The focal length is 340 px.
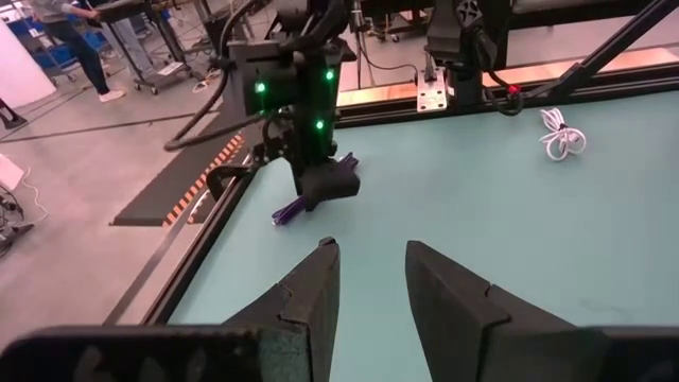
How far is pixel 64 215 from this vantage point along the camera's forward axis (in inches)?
96.27

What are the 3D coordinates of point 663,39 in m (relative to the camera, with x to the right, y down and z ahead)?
(0.635, -0.305, 0.673)

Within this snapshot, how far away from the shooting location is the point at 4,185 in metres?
2.57

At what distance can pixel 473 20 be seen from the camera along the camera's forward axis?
19.18 inches

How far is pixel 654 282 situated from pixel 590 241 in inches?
2.76

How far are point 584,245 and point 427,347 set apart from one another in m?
0.42

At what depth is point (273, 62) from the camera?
13.32 inches

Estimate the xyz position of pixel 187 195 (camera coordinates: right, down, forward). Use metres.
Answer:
(-1.032, 0.011, 2.279)

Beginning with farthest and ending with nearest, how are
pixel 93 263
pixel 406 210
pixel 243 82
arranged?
pixel 93 263
pixel 406 210
pixel 243 82

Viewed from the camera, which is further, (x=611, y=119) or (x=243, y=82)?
(x=611, y=119)

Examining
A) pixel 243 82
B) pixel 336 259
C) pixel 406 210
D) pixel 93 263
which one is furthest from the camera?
pixel 93 263

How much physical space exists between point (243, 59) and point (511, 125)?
0.49 m

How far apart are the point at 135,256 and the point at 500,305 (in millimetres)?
2232

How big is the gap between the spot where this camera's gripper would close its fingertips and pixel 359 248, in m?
0.36

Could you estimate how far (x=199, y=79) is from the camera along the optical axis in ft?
13.55

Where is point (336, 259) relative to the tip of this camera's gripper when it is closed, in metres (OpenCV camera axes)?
(-0.012, -0.001, -0.017)

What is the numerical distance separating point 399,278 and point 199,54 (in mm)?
4895

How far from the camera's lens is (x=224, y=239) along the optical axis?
0.55m

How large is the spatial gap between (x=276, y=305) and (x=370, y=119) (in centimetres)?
67.4

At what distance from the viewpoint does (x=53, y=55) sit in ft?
15.09

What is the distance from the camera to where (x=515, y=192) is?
1.622 ft

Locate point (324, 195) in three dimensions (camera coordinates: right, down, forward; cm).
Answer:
(-2.1, 0.2, 39.9)

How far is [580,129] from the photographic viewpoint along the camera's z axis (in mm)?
564

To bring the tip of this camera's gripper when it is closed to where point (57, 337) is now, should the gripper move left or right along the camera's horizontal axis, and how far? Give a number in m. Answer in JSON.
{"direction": "left", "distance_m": 0.039}

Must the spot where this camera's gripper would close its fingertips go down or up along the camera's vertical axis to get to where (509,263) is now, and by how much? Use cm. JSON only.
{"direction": "down", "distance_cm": 6.5}

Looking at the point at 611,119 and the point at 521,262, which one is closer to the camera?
the point at 521,262

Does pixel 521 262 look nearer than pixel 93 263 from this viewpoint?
Yes
